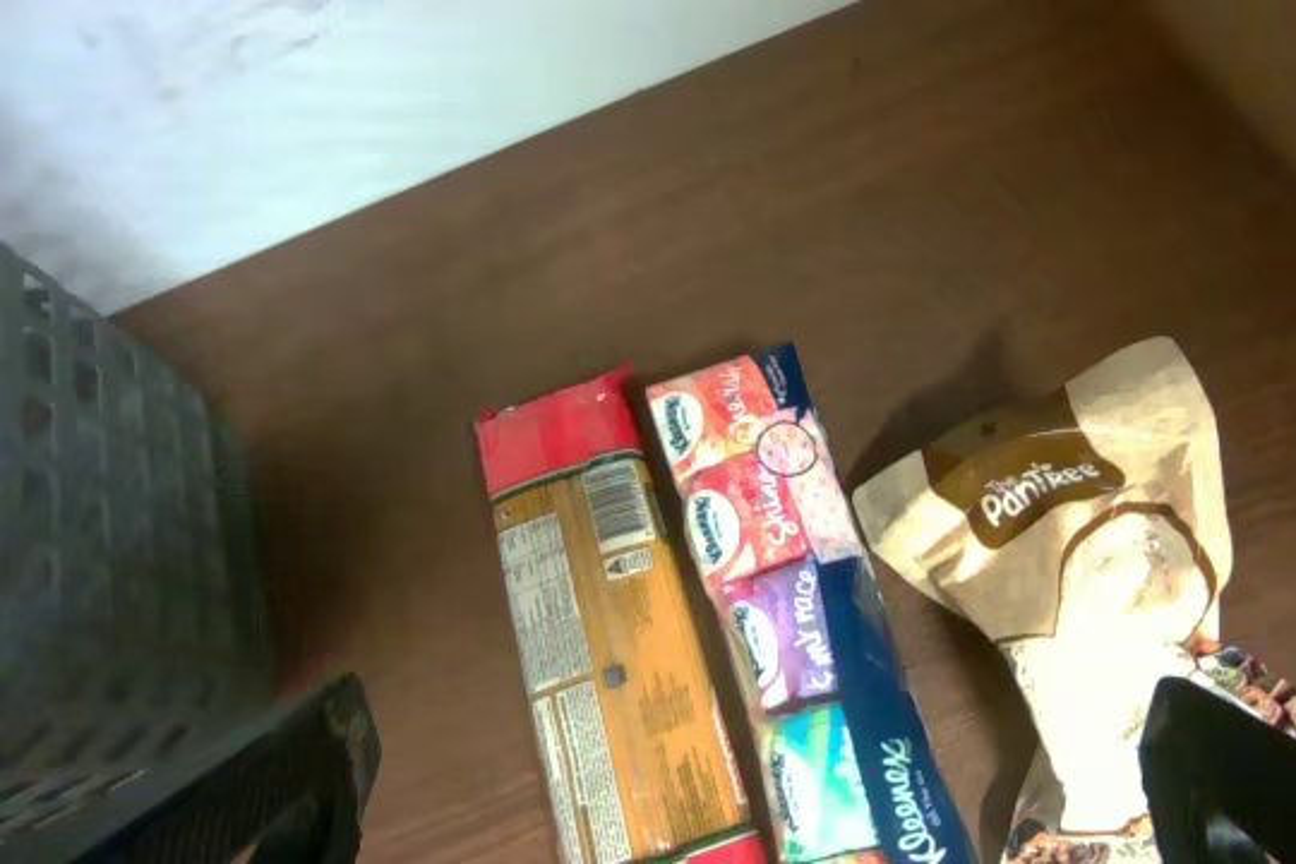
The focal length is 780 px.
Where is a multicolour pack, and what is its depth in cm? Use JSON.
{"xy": [860, 802], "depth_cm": 27.9}
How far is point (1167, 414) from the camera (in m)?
0.296
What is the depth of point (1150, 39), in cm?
48.3
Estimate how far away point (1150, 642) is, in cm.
30.7
